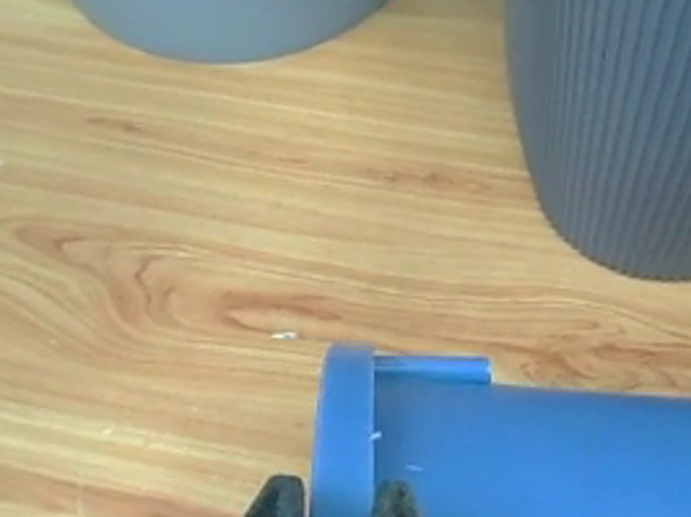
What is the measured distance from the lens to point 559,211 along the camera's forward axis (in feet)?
1.390

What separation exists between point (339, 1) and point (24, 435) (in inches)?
9.49

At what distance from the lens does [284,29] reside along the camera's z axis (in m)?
0.485

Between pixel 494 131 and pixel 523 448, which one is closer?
pixel 523 448

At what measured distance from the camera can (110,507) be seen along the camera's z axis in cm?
38.3

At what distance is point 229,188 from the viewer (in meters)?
0.460

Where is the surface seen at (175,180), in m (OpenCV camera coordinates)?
(-0.076, -0.034, 0.465)

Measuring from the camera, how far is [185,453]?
15.47 inches

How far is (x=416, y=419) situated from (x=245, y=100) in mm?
342

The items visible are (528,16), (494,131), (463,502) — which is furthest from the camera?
(494,131)

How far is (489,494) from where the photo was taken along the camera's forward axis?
5.91 inches

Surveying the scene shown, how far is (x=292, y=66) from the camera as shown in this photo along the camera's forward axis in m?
0.497

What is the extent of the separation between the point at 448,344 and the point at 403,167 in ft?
0.302

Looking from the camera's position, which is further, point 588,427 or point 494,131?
point 494,131

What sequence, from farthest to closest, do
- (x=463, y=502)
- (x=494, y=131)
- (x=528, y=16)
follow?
(x=494, y=131) > (x=528, y=16) > (x=463, y=502)

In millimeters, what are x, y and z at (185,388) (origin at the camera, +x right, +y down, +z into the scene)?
(-64, 53, 408)

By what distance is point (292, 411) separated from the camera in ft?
1.311

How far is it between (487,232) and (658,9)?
15.6 cm

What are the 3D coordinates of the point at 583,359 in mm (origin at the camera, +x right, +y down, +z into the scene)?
(96, 41, 402)

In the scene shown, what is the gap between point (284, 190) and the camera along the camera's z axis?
0.457 m

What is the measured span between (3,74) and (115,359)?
17.3 centimetres

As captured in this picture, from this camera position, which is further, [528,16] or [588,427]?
[528,16]

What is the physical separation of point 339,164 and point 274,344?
9.4 cm
